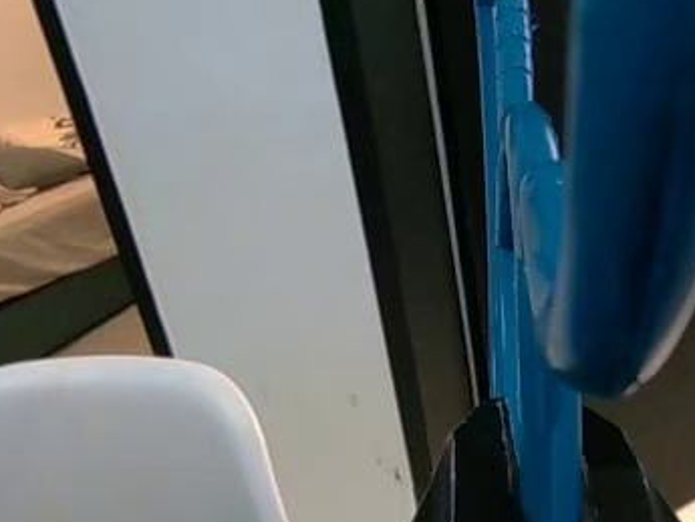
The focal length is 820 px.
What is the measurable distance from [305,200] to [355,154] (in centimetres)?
8.4

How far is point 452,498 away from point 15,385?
521 millimetres

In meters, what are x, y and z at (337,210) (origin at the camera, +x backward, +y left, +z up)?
(-0.876, 0.008, 0.053)

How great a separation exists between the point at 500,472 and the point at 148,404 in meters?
0.454

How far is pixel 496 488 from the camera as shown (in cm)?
7.5

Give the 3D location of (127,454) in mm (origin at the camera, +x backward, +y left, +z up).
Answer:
(-503, 129, -115)

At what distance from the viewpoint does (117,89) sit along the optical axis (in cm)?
94.6

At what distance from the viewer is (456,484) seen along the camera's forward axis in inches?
2.97

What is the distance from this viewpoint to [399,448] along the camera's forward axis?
974mm

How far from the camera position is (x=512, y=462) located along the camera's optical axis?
7.7 centimetres

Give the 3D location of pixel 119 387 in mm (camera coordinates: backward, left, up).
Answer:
(-518, 136, -78)

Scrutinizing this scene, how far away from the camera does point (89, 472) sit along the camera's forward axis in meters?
0.512

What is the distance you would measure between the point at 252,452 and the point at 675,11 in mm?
436

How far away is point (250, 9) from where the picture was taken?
829mm

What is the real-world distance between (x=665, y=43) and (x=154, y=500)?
0.480 metres

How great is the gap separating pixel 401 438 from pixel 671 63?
0.936 meters

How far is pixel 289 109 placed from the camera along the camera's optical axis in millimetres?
855

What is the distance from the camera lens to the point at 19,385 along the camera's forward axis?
544 millimetres
